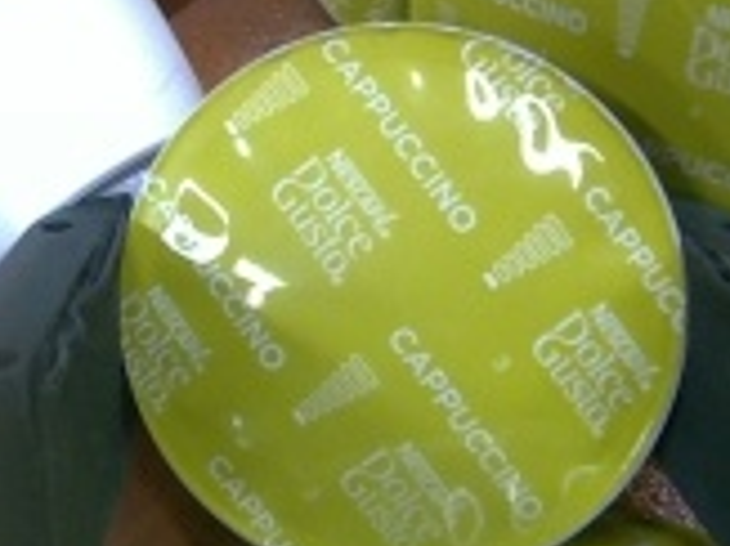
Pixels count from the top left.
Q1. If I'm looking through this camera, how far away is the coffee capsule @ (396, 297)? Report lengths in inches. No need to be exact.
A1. 3 inches

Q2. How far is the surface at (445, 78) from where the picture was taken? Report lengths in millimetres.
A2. 80 millimetres

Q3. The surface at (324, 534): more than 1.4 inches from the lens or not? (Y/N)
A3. Y

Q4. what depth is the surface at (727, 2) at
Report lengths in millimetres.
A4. 94 millimetres

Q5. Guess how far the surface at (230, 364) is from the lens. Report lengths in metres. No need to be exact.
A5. 0.08 metres

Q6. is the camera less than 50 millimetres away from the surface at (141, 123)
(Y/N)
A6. N

